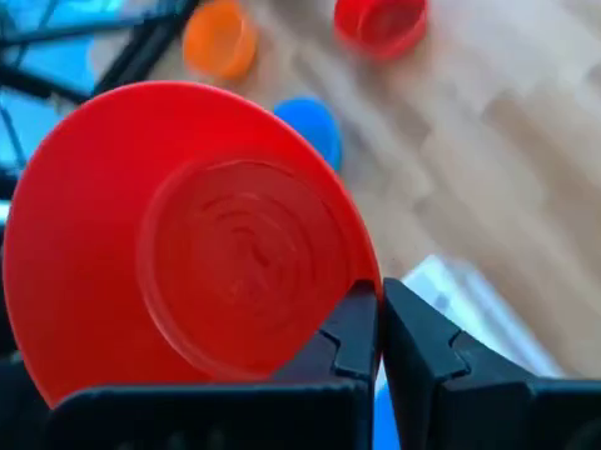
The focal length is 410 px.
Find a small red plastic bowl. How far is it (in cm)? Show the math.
Pixel: (380, 25)
Edge pixels: (337, 30), (425, 30)
Size in the image = 425 − 337 = 88 px
Actual size ≈ 10.8 cm
Distance = focal length × actual size ÷ size in the image = 410 × 10.8 ÷ 88 = 50.3 cm
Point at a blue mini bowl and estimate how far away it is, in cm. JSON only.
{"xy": [302, 111], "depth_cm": 51.2}
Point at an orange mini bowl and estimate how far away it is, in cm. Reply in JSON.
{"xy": [218, 49], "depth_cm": 62.9}
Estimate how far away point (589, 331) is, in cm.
38.3
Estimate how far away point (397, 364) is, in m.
0.083
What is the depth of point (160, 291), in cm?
15.4
